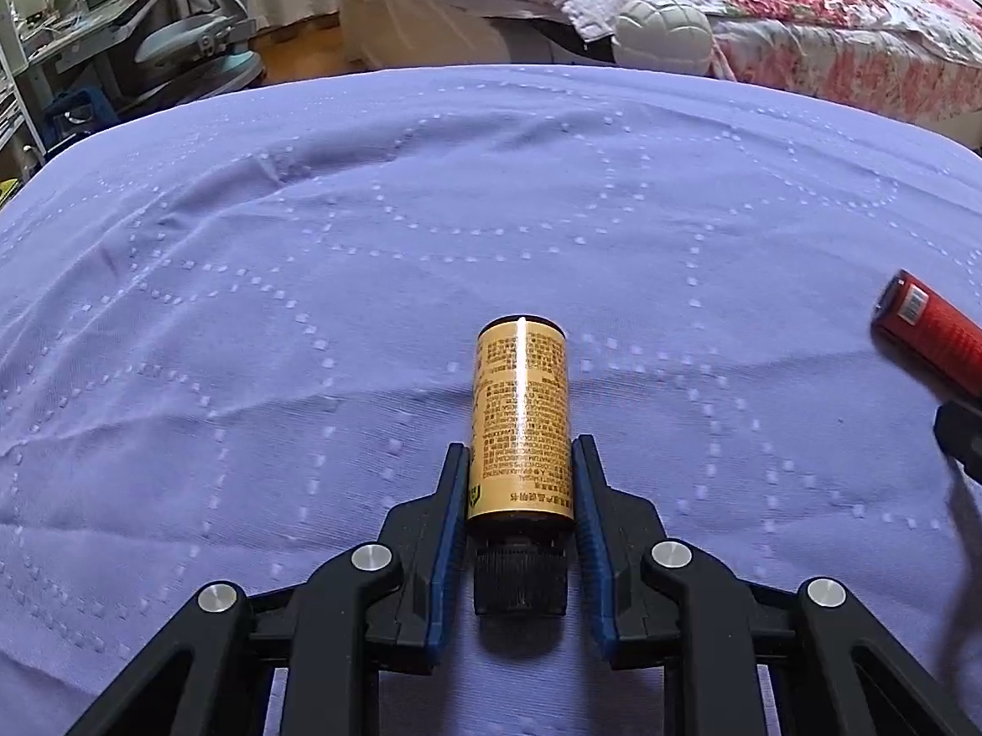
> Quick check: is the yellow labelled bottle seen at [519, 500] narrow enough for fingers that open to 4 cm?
Yes.
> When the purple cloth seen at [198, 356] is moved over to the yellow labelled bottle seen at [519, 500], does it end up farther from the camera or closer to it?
Closer.
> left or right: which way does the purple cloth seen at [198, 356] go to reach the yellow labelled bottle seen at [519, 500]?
Right.
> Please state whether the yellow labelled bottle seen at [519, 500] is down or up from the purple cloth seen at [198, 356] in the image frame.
Down.
